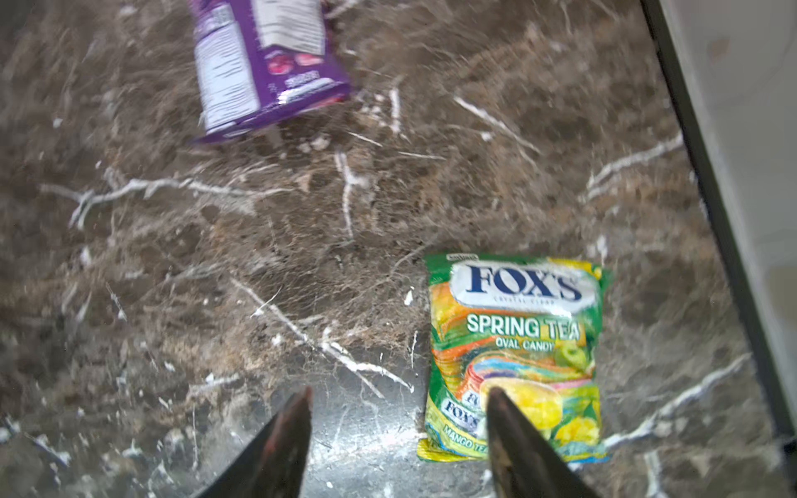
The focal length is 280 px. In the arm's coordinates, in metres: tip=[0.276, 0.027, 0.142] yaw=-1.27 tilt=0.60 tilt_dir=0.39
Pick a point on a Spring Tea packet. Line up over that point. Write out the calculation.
Spring Tea packet: pixel (516, 310)
Spot straight below the gripper: (404, 334)
Offset right in the picture ≈ 0.075 m
Offset up in the picture ≈ 0.023 m
Picture right, in the arm's axes = (cos(yaw), sin(yaw)) = (cos(-1.27), sin(-1.27)) = (0.296, -0.955)
Picture up, in the arm's axes = (-sin(yaw), cos(yaw)) = (0.955, 0.296)
Move = offset right × picture right + offset up × picture up = 0.075 × (0.296, -0.955) + 0.023 × (0.955, 0.296) = (0.044, -0.065) m
New position = tip + move = (0.276, 0.027) + (0.044, -0.065) = (0.320, -0.038) m
Distance to move = √(0.044² + (-0.065)²) = 0.078 m
Lined up already (within 0.02 m)? 0.078 ≥ 0.02, so no
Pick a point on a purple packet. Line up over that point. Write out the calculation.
Purple packet: pixel (270, 73)
Spot straight below the gripper: (404, 334)
Offset right in the picture ≈ -0.101 m
Offset up in the picture ≈ 0.188 m
Picture right, in the arm's axes = (cos(yaw), sin(yaw)) = (cos(-1.27), sin(-1.27)) = (0.296, -0.955)
Picture up, in the arm's axes = (-sin(yaw), cos(yaw)) = (0.955, 0.296)
Move = offset right × picture right + offset up × picture up = -0.101 × (0.296, -0.955) + 0.188 × (0.955, 0.296) = (0.150, 0.152) m
New position = tip + move = (0.276, 0.027) + (0.150, 0.152) = (0.426, 0.179) m
Distance to move = √(0.150² + 0.152²) = 0.214 m
Lined up already (within 0.02 m)? 0.214 ≥ 0.02, so no
